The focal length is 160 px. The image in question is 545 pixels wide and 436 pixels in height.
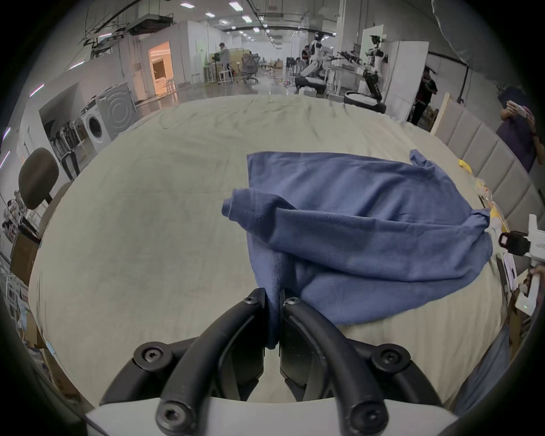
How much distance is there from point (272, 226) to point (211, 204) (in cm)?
12.8

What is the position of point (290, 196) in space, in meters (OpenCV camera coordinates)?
(0.024, -0.028, 0.211)

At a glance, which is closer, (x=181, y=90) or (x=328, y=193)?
(x=328, y=193)

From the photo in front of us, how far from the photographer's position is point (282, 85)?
3.463m

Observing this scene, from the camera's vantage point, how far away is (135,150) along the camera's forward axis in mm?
351

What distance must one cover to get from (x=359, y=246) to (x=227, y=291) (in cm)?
14.3

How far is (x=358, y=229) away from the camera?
0.147 meters

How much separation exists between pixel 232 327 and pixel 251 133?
397 millimetres

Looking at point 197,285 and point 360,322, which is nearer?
point 360,322

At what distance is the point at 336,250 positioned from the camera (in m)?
0.143

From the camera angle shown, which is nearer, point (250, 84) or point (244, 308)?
point (244, 308)

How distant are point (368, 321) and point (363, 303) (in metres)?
0.028

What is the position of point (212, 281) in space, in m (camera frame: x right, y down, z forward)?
(-0.065, 0.069, 0.161)

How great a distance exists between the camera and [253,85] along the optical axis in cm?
350.2

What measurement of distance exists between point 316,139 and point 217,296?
376mm

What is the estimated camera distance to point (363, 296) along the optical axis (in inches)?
5.25

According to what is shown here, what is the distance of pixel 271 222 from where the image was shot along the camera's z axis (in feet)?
0.442

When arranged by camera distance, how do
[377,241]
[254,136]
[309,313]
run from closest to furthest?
[309,313] → [377,241] → [254,136]

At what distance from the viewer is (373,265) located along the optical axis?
14.2cm

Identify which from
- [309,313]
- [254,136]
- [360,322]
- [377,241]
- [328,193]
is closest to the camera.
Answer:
[309,313]

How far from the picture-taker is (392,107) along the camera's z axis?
6.572ft

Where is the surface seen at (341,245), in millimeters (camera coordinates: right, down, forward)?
(65, 26, 144)

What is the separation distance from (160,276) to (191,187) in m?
0.149
